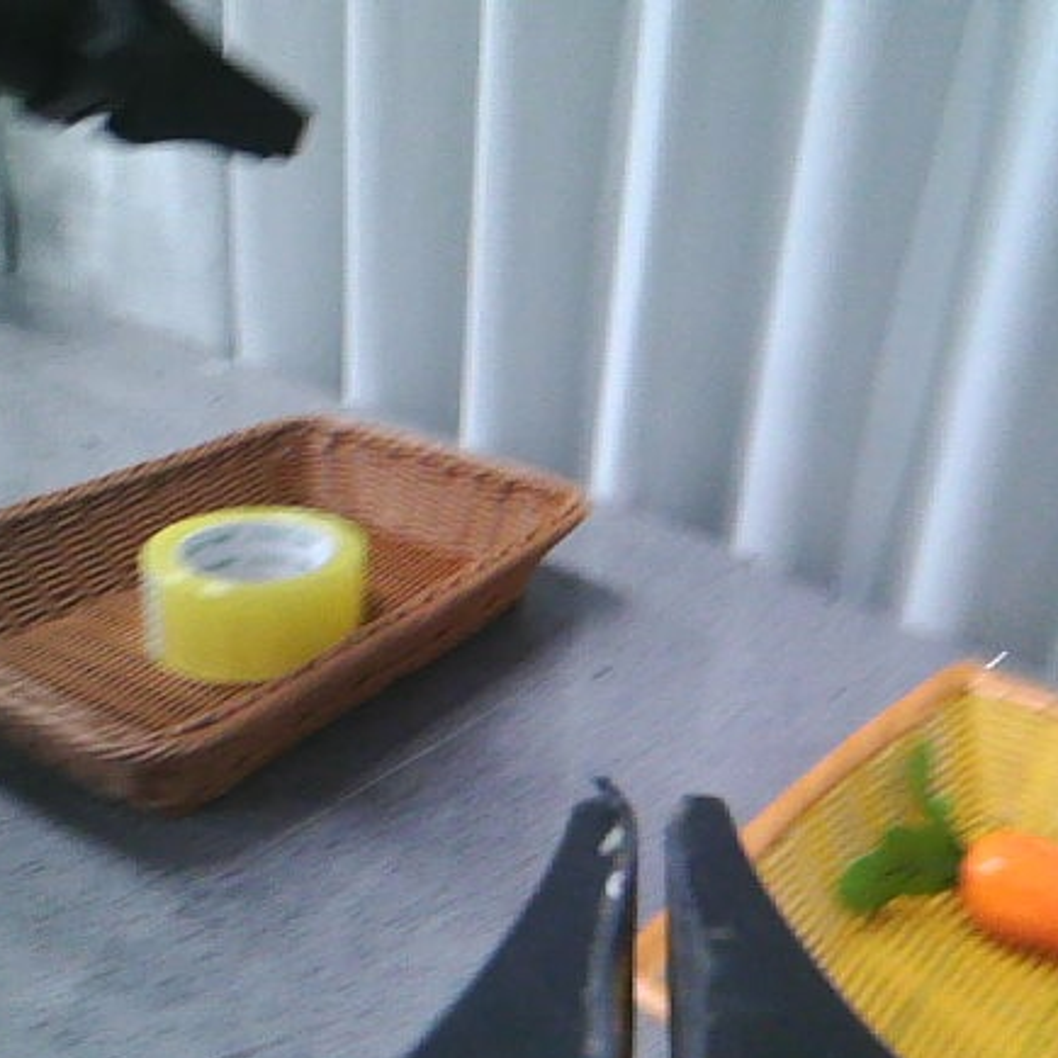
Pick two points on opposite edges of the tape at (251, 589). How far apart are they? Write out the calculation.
Physical size ≈ 10.7 cm
Edges: (142, 594), (361, 594)
Size in the image = 361 − 142 = 219 px
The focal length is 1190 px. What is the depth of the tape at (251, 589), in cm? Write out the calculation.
Depth = focal length × physical size / size in the image = 1190 × 10.7 / 219 = 58.1 cm
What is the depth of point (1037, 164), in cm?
64.6
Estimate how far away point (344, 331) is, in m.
1.047
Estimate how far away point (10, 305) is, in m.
1.211
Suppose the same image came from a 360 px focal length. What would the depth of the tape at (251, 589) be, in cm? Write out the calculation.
Depth = focal length × physical size / size in the image = 360 × 10.7 / 219 = 17.6 cm
